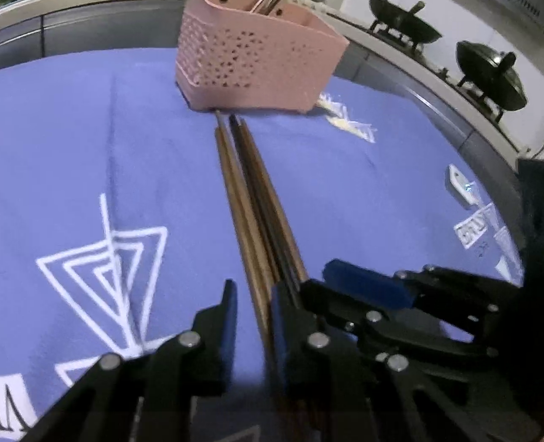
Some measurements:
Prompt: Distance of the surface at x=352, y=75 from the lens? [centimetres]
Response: 68.4 centimetres

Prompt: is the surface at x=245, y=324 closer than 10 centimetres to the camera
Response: no

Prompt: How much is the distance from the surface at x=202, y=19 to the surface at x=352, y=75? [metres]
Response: 0.666 metres

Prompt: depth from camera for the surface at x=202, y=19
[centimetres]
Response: 16.1 centimetres

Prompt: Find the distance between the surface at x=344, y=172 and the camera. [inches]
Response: 9.7 inches

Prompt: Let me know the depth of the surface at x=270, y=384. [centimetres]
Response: 11.7 centimetres

